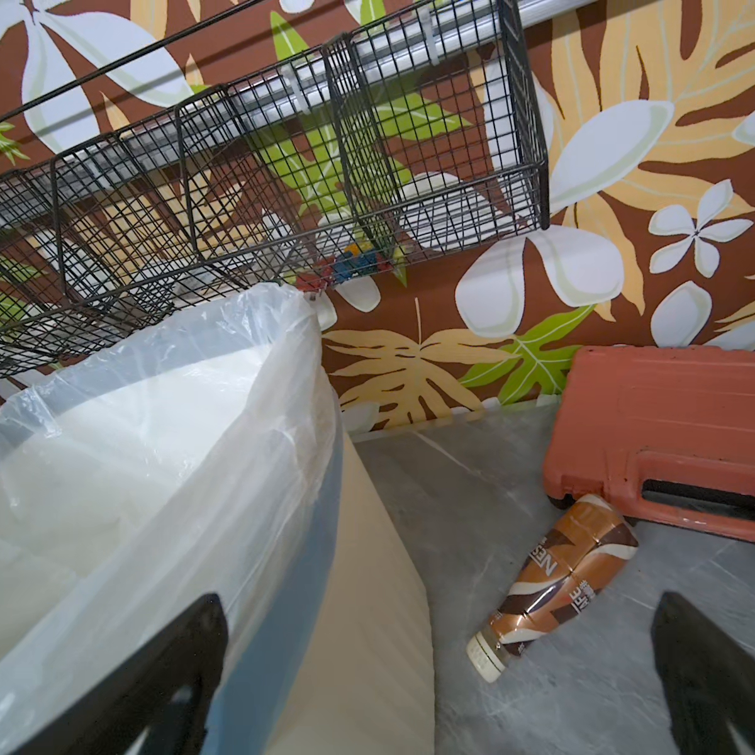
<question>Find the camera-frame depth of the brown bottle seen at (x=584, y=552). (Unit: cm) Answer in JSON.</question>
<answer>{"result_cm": 34.1}</answer>
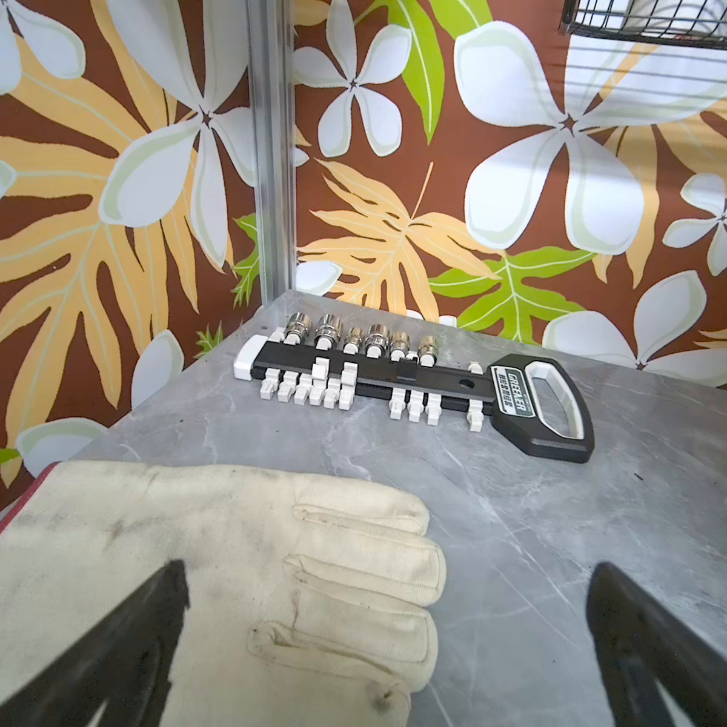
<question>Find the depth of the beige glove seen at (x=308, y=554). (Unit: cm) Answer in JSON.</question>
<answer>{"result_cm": 22.6}</answer>
